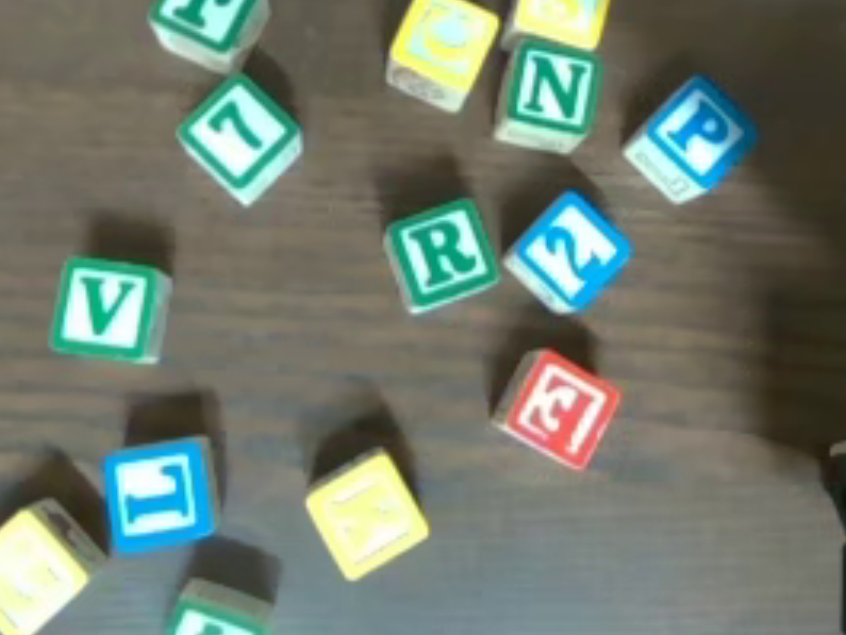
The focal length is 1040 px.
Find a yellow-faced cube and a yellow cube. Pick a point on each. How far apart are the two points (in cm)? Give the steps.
Yellow-faced cube: pixel (30, 569), depth ≈ 31.8 cm
Yellow cube: pixel (362, 505), depth ≈ 33.0 cm
Offset in the image plane ≈ 10.3 cm
Depth offset = 33.0 − 31.8 = 1.2 cm
Total distance = √(offset in the image plane² + depth offset²) = √(10.3² + 1.2²) = 10.4 cm
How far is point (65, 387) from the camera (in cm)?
35.5
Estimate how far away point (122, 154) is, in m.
0.37
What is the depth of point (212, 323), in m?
0.36
